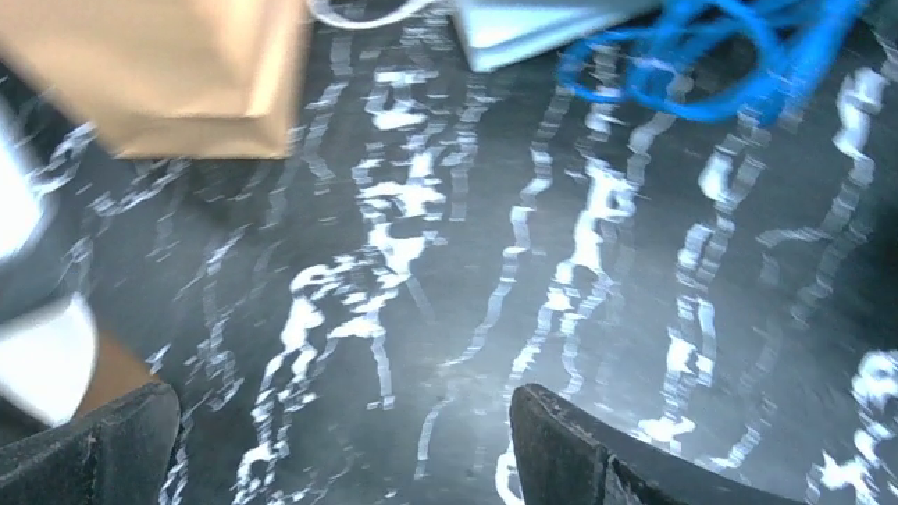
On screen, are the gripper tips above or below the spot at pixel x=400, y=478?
Above
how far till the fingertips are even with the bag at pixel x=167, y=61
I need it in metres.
0.189m
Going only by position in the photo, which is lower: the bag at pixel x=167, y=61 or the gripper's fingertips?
The gripper's fingertips
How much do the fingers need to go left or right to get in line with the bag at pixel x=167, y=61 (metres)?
Left 0.083m
